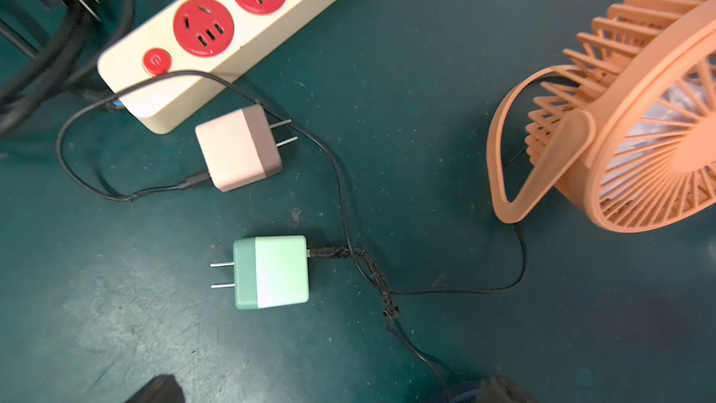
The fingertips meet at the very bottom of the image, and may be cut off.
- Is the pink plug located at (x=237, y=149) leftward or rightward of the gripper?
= left
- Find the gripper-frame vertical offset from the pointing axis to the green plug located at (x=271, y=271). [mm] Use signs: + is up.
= -28
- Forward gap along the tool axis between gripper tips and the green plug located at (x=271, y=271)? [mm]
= 99
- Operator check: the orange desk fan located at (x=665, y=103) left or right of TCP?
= right
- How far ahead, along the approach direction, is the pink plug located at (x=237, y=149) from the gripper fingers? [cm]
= 13.0
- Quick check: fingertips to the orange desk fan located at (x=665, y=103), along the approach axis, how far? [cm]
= 9.6
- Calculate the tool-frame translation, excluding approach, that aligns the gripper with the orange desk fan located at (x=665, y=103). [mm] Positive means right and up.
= 164, 66
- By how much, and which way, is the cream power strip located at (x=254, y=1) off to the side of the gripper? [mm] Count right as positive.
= -47
